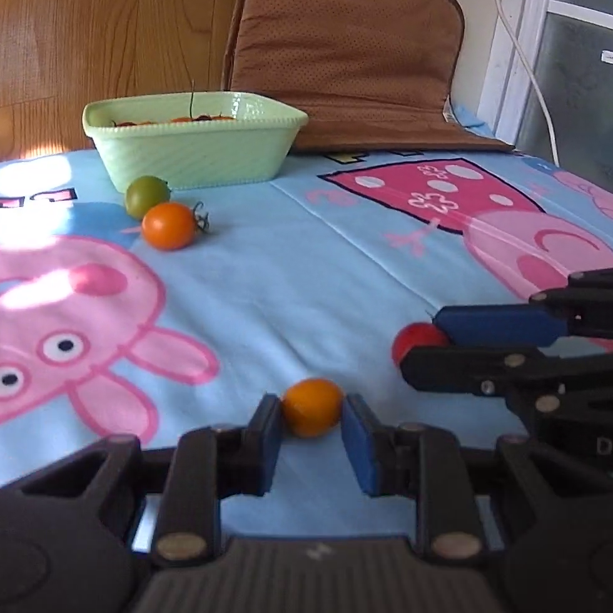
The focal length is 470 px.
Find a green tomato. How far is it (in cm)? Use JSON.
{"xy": [145, 191], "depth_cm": 27.0}
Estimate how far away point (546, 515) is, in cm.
6.2
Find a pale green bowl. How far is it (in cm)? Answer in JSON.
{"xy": [249, 146], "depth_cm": 32.9}
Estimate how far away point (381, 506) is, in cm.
14.2
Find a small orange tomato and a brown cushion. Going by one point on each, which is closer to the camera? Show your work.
Small orange tomato: at (312, 403), depth ≈ 15.1 cm
Brown cushion: at (357, 45), depth ≈ 54.2 cm
Comparison: 15.1 < 54.2
Closer: small orange tomato
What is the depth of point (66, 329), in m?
0.188
